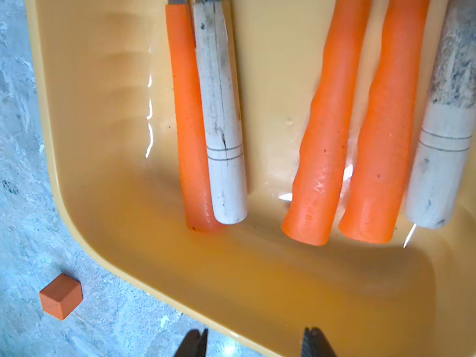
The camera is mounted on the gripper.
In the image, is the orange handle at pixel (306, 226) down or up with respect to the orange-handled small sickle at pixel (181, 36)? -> Down.
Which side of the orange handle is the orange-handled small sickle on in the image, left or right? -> Left.
